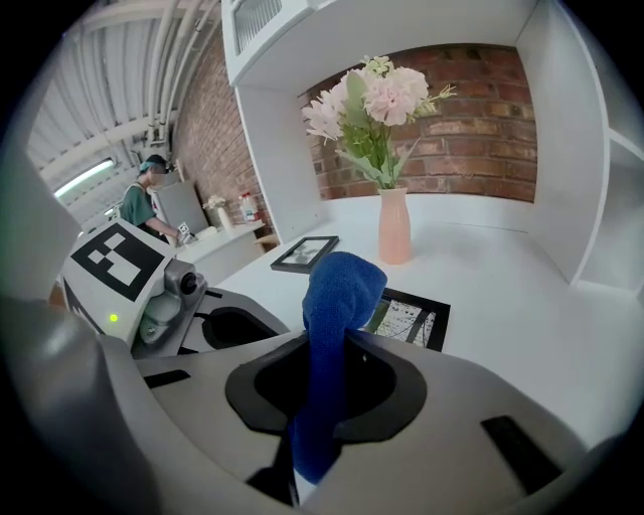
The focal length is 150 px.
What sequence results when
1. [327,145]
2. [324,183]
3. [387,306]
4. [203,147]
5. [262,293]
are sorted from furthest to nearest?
1. [203,147]
2. [324,183]
3. [327,145]
4. [262,293]
5. [387,306]

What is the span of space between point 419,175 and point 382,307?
1.472ft

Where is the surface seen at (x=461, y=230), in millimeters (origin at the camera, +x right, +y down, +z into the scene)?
(333, -61, 313)

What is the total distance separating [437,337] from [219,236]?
1.317m

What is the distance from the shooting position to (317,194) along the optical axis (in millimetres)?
561

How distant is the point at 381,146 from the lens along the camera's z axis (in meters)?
0.160

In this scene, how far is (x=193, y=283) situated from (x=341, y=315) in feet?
0.381

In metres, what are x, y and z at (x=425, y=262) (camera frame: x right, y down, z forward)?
(0.170, 0.013, 0.246)

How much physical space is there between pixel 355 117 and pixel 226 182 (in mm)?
1401

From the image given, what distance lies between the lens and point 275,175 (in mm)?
405

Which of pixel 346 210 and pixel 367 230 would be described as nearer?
pixel 367 230

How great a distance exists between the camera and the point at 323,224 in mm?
564

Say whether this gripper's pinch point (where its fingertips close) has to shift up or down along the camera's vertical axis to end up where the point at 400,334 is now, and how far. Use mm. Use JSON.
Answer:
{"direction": "down", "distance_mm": 29}

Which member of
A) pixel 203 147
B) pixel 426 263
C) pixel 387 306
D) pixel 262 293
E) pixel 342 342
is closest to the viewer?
pixel 342 342

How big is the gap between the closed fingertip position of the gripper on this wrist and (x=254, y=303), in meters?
0.076

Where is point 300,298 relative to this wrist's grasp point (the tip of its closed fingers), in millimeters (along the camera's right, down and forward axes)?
(-40, 16, 127)

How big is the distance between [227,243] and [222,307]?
867mm

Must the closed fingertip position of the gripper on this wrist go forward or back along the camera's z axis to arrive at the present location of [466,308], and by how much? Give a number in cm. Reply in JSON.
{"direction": "forward", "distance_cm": 3.9}

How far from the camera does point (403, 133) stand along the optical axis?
365 millimetres

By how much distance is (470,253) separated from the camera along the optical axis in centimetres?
23.0

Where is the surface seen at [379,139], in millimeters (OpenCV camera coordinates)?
(59, -139, 152)

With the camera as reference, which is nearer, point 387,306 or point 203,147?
point 387,306

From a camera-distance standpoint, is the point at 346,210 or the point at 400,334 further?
the point at 346,210

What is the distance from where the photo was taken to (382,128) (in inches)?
5.28

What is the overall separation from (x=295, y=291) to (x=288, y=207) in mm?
309

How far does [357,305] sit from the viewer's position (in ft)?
0.355

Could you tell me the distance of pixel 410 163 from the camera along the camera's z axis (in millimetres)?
405
